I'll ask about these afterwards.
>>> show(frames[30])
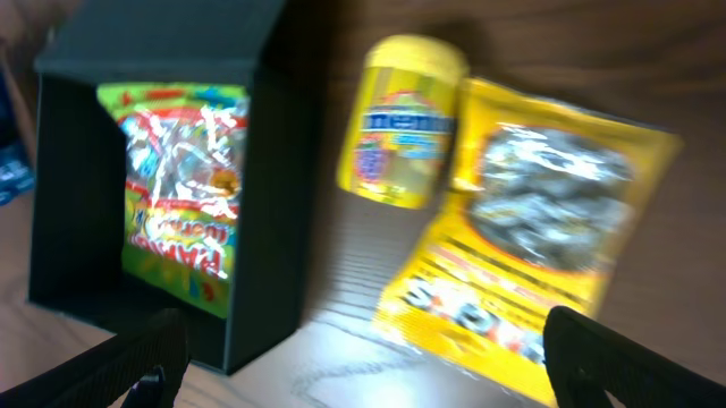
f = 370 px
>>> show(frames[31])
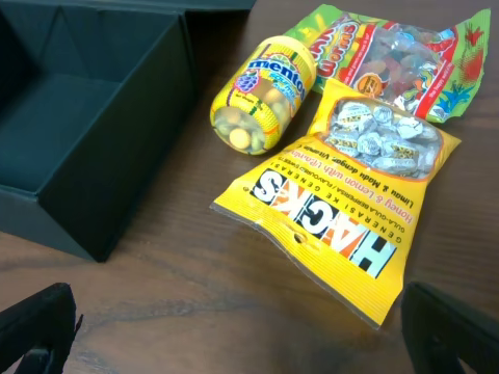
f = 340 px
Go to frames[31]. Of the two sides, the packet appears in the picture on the right.
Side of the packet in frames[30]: left.
